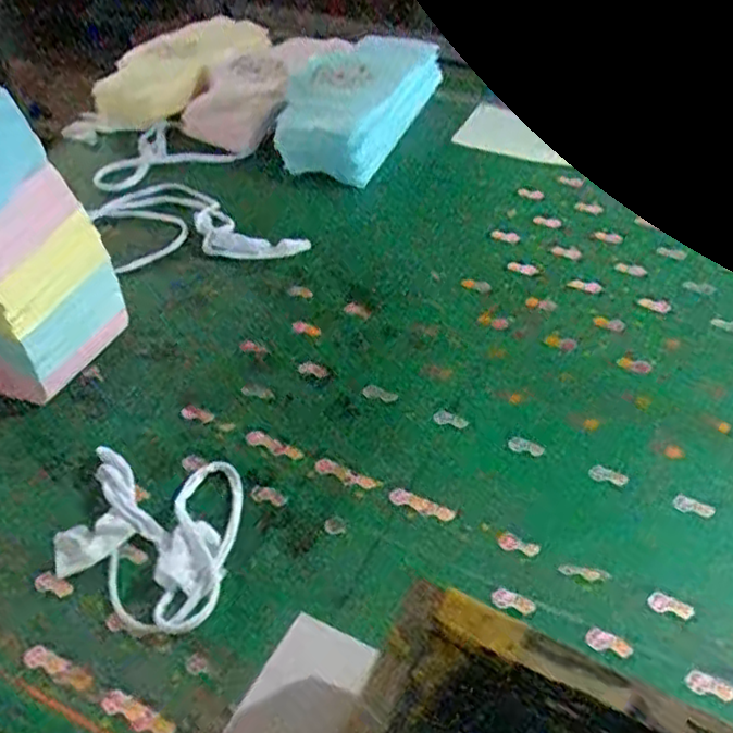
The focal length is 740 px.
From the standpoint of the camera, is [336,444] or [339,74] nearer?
[336,444]

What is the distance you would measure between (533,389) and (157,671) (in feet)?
1.45

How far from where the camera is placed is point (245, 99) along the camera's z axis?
113.5cm

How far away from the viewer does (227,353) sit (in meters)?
0.81

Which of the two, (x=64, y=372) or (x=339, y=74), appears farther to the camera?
(x=339, y=74)

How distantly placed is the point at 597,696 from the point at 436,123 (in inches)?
35.47

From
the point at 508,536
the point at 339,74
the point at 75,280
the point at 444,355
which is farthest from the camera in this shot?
the point at 339,74

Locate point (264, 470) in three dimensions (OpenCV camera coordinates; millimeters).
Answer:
(-96, 98, 692)

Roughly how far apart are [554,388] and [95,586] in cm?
47.4

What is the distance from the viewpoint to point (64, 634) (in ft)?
1.96

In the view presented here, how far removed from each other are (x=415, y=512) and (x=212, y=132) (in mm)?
697

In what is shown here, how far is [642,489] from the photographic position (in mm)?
669

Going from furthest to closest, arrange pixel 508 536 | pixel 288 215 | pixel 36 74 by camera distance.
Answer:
pixel 36 74 → pixel 288 215 → pixel 508 536

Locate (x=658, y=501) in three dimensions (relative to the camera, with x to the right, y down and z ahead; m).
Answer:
(0.261, 0.121, 0.659)

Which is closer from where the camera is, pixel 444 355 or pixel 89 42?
pixel 444 355

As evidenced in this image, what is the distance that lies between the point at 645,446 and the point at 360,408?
27.8 centimetres

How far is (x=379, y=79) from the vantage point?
43.11 inches

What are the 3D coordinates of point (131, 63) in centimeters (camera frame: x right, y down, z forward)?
(-36.7, -47.2, 114.7)

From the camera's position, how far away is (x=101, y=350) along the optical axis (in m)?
0.79

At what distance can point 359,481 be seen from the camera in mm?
673

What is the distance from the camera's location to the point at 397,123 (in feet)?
3.58

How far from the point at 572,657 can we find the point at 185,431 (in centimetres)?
42.6

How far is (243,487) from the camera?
2.215 ft
